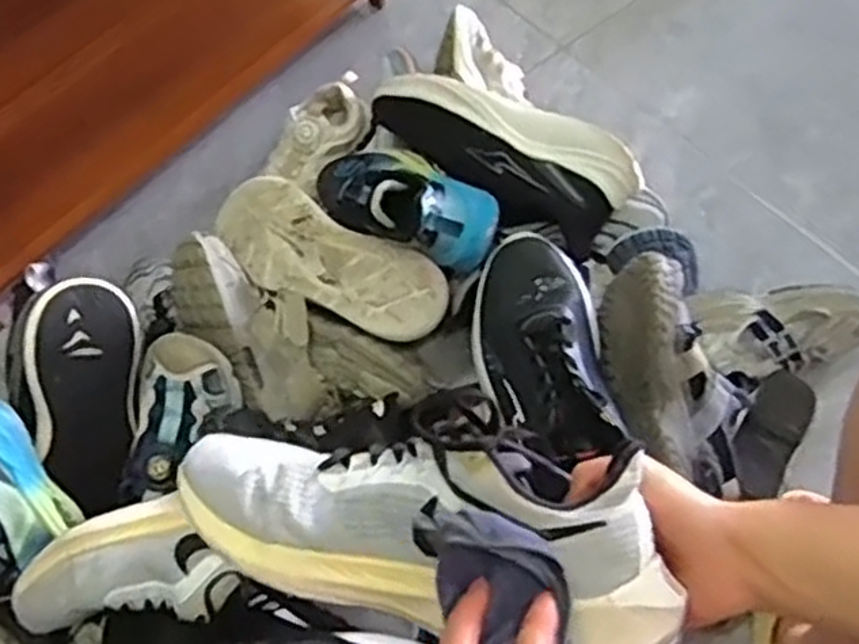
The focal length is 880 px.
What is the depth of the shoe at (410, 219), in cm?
92.1
